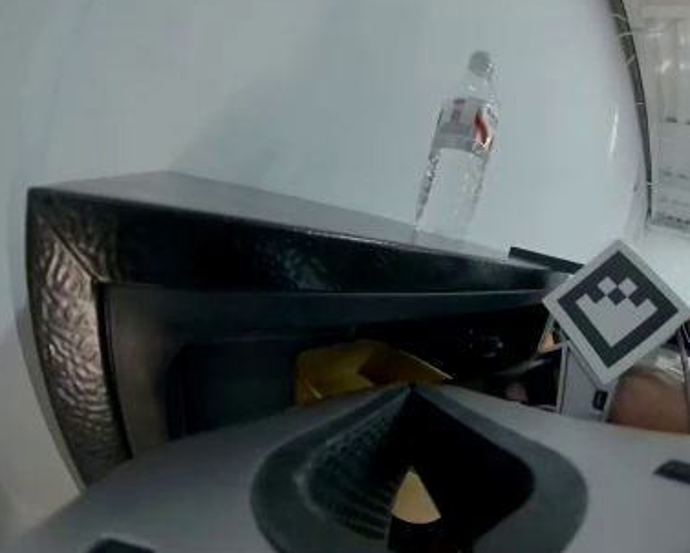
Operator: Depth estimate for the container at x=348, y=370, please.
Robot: Somewhere near 0.292 m.
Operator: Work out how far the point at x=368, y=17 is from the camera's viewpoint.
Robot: Its depth is about 0.358 m.
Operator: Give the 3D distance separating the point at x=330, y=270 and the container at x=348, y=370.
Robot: They're about 0.226 m apart.
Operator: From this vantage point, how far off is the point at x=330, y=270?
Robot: 0.092 m.
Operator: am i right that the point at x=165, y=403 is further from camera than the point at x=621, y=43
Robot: no
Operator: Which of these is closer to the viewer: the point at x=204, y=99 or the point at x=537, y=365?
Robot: The point at x=537, y=365 is nearer.
